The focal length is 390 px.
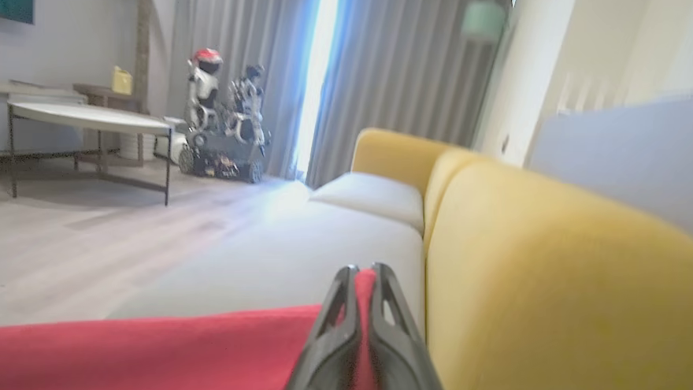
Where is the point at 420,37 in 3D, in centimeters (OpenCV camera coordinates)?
(64.1, -133.8, 349.4)

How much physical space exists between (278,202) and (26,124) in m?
1.531

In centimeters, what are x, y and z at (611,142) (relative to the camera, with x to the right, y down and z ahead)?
(65.4, -13.1, 94.9)

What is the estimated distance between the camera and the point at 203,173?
3305mm

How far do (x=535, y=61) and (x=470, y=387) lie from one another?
189.6 centimetres

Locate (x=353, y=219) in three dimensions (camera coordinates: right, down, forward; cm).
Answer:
(2.9, 9.4, 147.8)

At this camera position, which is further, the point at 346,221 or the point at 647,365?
the point at 346,221

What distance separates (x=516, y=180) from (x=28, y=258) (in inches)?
65.34

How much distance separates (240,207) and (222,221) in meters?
0.347

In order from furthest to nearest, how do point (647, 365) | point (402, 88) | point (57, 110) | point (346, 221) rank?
point (402, 88) → point (57, 110) → point (346, 221) → point (647, 365)

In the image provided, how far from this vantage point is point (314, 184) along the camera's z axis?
150.62 inches

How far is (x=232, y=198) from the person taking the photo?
2776mm

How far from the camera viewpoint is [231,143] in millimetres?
3404

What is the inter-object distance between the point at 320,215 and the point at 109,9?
2790 mm

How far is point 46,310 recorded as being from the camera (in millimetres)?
1136

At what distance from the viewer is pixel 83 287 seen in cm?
130.8

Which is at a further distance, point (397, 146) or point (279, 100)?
point (279, 100)

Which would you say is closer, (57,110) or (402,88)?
(57,110)

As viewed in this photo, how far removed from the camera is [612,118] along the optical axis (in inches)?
38.53

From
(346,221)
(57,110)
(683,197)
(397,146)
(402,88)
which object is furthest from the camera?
(402,88)

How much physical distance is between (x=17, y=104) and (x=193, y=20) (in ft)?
7.018

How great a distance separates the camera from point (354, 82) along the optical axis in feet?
11.957

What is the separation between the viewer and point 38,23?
8.473 feet
